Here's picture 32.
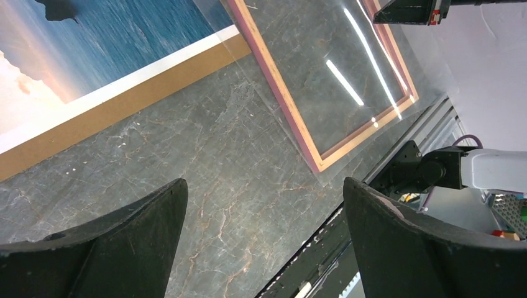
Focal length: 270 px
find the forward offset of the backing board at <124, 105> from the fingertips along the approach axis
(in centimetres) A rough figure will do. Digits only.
18
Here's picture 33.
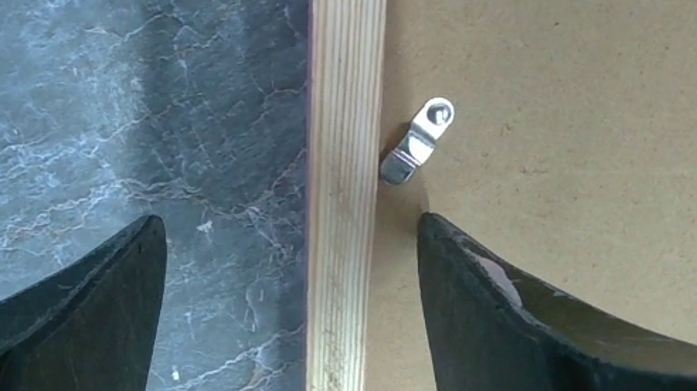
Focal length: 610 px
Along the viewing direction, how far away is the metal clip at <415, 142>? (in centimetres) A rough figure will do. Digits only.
15
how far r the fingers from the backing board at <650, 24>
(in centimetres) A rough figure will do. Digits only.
10
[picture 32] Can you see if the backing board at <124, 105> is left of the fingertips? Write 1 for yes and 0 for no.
1
